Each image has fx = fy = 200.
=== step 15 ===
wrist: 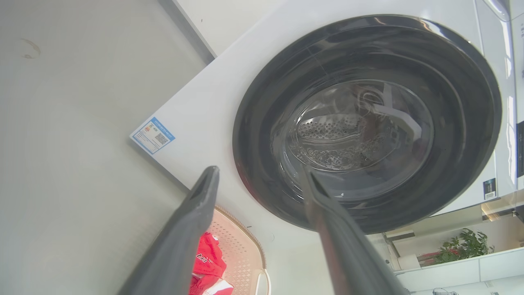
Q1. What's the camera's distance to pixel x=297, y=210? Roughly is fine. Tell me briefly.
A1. Somewhere near 53 cm.

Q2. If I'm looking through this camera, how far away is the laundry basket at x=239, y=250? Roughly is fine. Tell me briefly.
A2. Approximately 60 cm.

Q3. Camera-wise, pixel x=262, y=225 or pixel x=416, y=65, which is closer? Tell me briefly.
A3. The nearer one is pixel x=416, y=65.

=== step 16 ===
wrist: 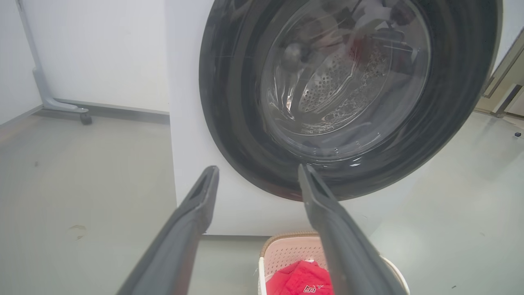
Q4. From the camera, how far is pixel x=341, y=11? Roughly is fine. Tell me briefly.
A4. Somewhere near 29 cm.

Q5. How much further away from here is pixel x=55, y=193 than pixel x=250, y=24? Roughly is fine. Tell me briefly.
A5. I'd say 37 cm.

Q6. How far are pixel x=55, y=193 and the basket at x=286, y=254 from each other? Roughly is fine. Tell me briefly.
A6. The distance is about 78 cm.

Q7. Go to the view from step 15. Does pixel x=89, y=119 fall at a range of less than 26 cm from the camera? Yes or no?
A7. No.

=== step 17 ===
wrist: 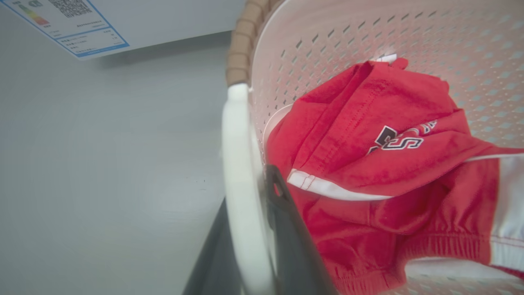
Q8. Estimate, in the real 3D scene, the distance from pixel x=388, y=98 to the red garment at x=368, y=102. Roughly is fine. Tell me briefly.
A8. Somewhere around 2 cm.

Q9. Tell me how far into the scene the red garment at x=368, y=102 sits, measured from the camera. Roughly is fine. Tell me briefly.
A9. It's roughly 18 cm from the lens.

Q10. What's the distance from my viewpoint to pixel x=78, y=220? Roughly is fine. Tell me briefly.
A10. The camera is 28 cm from pixel x=78, y=220.

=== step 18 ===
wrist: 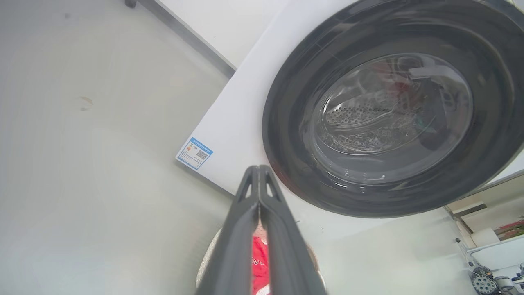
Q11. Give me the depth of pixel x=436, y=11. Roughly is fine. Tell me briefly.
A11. It's about 26 cm away.

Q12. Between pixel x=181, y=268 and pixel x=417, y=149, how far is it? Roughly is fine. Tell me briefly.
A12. Somewhere around 62 cm.

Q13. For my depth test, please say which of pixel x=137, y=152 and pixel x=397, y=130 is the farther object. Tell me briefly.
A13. Pixel x=137, y=152 sits farther back.

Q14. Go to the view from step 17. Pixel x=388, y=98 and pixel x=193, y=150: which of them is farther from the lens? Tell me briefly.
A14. Pixel x=193, y=150 is the more distant one.

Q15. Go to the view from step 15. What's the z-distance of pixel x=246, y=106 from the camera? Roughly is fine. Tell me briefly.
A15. The camera is 39 cm from pixel x=246, y=106.

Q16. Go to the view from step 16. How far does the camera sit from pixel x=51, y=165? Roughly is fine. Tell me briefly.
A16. About 73 cm from the camera.

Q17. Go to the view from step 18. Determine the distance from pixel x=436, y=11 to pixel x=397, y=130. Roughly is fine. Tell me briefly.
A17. Straight line: 23 cm.

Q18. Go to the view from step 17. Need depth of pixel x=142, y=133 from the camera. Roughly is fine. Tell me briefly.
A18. Approximately 29 cm.

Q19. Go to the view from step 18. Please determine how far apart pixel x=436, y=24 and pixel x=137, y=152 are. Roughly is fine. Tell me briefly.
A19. roughly 71 cm

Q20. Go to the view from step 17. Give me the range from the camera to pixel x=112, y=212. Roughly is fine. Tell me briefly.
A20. Approximately 28 cm.

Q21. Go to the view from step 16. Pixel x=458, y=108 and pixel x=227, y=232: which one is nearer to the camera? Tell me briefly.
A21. Pixel x=458, y=108 is in front.

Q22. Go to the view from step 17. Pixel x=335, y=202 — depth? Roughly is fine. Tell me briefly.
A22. 18 cm or so.

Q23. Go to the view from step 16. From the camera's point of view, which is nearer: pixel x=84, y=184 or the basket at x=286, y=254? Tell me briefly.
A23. The basket at x=286, y=254 is closer.

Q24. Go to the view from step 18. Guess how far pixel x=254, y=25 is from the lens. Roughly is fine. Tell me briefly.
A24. 95 cm, roughly.

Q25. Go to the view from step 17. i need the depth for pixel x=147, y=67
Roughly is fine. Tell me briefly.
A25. That's 30 cm.

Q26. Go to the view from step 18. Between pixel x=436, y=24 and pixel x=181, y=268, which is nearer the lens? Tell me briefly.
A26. Pixel x=436, y=24 is nearer the lens.

